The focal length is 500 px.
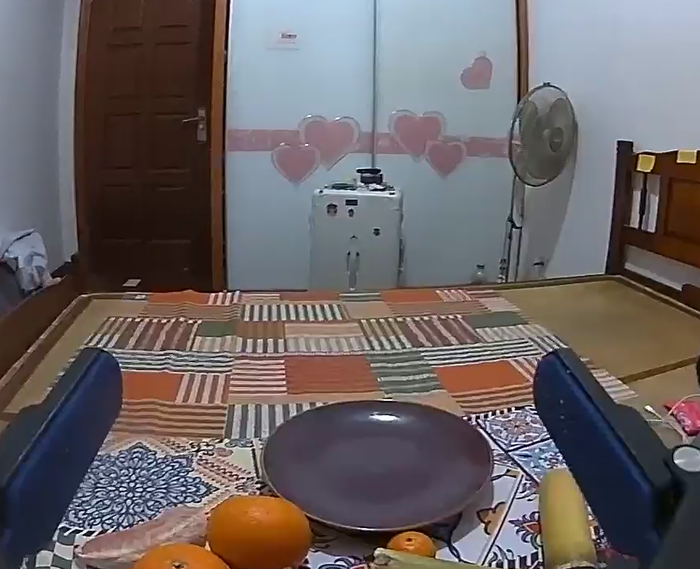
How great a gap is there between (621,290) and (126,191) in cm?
257.9

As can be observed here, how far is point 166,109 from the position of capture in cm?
256.5

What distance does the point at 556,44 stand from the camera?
1993mm

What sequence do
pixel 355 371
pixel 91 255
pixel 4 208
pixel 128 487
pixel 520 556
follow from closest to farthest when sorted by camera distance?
1. pixel 520 556
2. pixel 128 487
3. pixel 355 371
4. pixel 4 208
5. pixel 91 255

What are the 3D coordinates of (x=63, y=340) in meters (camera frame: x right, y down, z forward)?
(-0.682, 0.156, 1.048)

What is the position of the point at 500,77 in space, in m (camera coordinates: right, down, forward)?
(0.778, -1.022, 2.263)

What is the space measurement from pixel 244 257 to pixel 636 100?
183.3 centimetres

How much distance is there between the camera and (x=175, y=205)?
272.5cm

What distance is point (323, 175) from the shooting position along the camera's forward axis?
7.409 feet

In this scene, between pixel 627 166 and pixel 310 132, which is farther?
pixel 310 132

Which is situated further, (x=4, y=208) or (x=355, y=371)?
(x=4, y=208)

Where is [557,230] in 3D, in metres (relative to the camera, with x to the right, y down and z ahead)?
(0.982, -0.231, 2.192)

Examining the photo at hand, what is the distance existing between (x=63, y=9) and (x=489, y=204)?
2691 mm

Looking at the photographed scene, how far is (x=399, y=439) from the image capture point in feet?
1.489

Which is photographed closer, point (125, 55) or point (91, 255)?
point (125, 55)

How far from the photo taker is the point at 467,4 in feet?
6.984

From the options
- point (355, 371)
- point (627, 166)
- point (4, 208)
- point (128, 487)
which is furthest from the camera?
point (4, 208)

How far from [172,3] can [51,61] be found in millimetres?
793

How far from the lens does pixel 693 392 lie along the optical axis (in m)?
0.854

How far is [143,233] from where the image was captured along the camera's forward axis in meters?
2.741

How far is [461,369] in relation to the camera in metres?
1.035

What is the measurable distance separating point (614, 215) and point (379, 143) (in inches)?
44.24

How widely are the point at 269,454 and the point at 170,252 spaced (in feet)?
8.557
